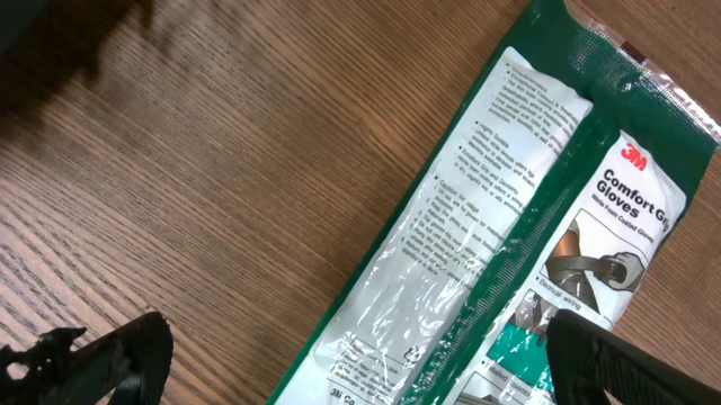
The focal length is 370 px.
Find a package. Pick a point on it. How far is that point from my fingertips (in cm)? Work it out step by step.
Where the fingertips would meet: pixel (357, 333), depth ≈ 9.5 cm
Package: pixel (542, 208), depth ≈ 17.7 cm
Forward = object depth - fingertip depth = 17.7 - 9.5 = 8.2 cm
Right of the fingertips ≈ 8.9 cm
Down from the fingertips ≈ -3.1 cm
Distance = √(forward² + right² + down²) = √(8.2² + 8.9² + (-3.1)²) = 12.5 cm
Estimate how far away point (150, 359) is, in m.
0.08
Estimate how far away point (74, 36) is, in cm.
16.0
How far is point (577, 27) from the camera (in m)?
0.19
